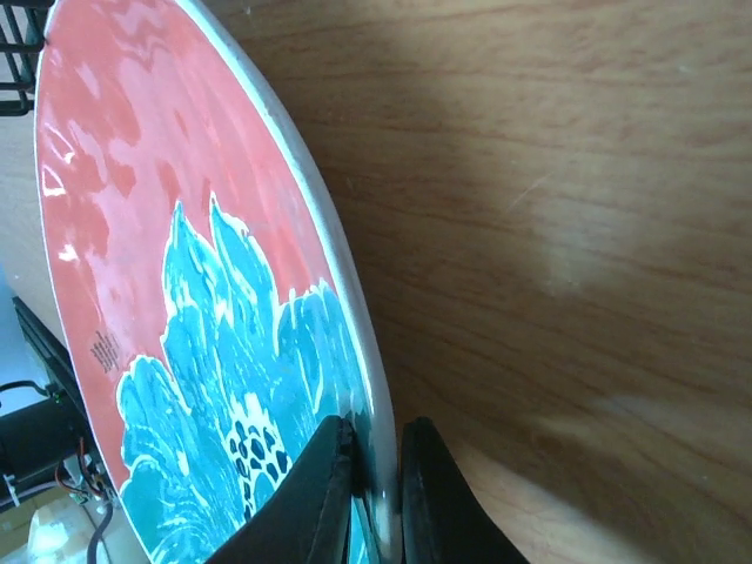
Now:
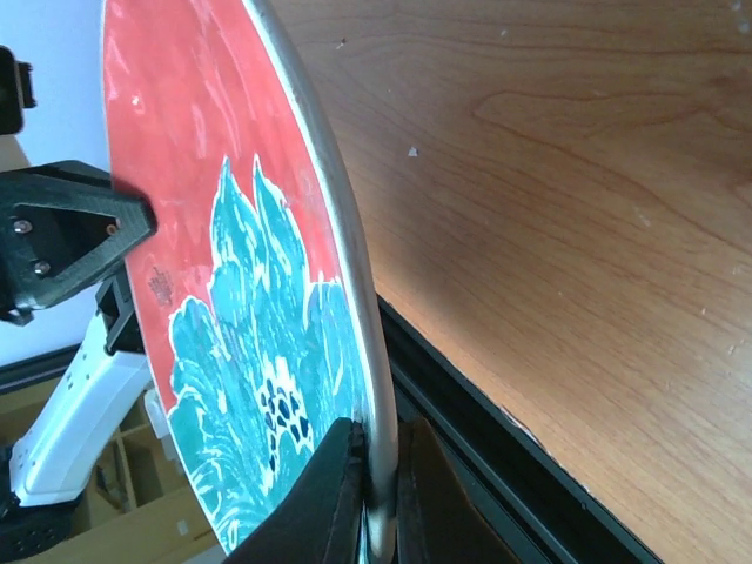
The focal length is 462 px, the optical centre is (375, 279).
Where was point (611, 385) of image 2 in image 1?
hidden
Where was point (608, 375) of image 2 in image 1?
hidden
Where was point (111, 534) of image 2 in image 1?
out of view
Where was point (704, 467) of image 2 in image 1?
hidden
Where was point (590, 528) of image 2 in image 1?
out of view
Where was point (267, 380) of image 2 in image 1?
moved
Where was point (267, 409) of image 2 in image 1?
moved
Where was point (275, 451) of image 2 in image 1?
moved
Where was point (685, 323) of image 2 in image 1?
hidden
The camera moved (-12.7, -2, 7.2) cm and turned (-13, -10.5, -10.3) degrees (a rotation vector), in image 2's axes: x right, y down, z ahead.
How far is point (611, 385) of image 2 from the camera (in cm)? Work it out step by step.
Same point in image 1: hidden, so can't triangulate
Depth by eye ≈ 16.3 cm
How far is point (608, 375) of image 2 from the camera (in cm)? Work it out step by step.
Same point in image 1: hidden, so can't triangulate
Depth by eye ≈ 16.3 cm
